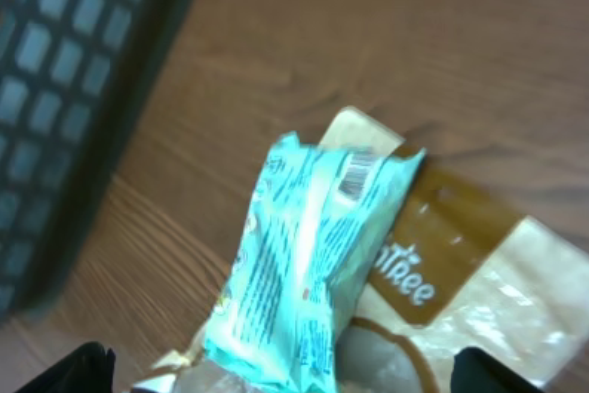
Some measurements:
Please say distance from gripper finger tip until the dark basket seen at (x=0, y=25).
about 28.4 centimeters
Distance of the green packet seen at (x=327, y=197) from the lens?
about 21.7 centimeters
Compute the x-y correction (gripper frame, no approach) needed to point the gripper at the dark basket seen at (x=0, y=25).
left by 17.3 centimeters and up by 4.5 centimeters
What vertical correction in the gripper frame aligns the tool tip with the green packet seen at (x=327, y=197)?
down by 2.1 centimeters
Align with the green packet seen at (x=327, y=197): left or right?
right
